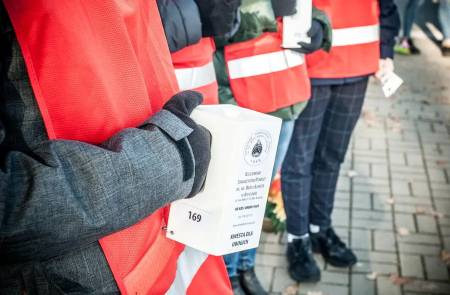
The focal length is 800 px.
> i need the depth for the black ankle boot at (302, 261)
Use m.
It's about 3.83 metres away.
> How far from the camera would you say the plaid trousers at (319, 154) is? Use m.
Somewhere near 3.85 metres.
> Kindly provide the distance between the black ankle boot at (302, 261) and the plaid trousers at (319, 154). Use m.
Estimated: 0.52 metres.
